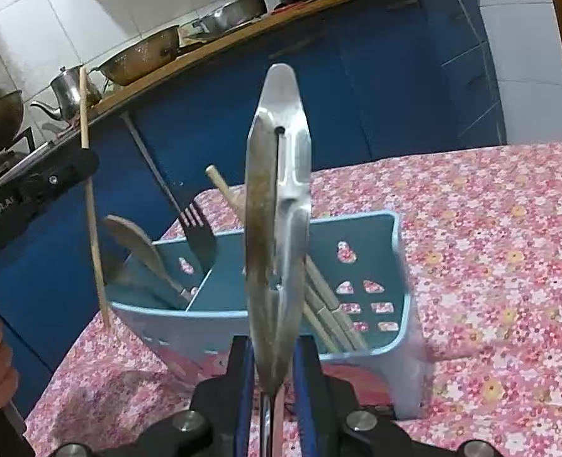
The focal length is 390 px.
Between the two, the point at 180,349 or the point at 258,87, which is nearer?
the point at 180,349

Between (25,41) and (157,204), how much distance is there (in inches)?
28.15

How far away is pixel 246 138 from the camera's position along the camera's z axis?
72.3 centimetres

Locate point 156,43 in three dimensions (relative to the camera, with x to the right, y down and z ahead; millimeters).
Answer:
(-269, -410, 748)

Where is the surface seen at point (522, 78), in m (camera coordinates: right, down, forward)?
(0.876, -0.557, 1.128)

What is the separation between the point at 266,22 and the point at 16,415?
0.730 meters

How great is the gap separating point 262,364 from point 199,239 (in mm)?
151

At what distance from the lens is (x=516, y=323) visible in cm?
21.7

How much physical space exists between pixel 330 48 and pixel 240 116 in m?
0.272

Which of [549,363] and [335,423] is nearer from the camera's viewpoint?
[335,423]

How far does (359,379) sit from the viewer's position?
7.26 inches

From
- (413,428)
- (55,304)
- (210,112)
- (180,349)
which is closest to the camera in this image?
(413,428)

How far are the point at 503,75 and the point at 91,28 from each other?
4.561ft

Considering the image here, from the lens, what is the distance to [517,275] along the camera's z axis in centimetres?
24.6

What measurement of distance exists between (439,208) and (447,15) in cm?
95.7

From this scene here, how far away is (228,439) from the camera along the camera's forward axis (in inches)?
2.94

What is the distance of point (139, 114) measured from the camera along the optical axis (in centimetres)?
60.2

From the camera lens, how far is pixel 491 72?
1.156 metres

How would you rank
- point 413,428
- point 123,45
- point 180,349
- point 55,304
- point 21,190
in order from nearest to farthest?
1. point 21,190
2. point 413,428
3. point 180,349
4. point 55,304
5. point 123,45

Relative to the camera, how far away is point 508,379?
7.52 inches

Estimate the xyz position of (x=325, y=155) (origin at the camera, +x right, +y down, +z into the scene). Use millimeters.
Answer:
(99, -161, 844)

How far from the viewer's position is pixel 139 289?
268mm

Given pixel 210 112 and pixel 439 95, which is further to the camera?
pixel 439 95
